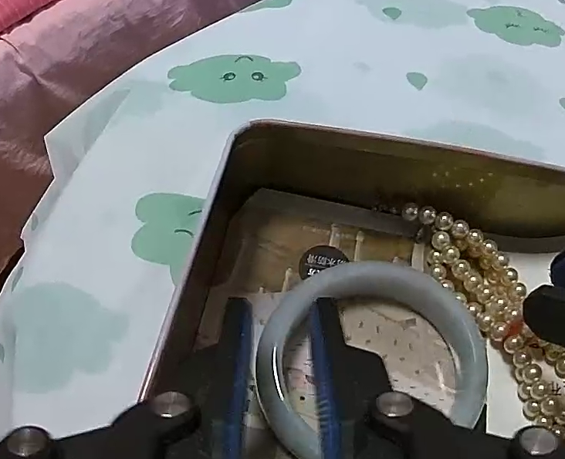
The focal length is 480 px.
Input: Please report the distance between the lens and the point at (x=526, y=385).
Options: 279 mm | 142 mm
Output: 142 mm
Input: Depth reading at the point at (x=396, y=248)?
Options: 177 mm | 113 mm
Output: 177 mm
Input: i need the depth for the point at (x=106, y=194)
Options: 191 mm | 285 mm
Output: 191 mm
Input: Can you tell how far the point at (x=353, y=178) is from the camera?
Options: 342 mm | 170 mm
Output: 170 mm
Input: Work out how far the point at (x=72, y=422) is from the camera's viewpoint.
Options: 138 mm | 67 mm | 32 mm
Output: 138 mm
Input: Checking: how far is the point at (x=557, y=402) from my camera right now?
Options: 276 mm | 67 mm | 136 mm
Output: 136 mm
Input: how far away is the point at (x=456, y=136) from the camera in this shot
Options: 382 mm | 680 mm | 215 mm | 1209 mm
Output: 215 mm
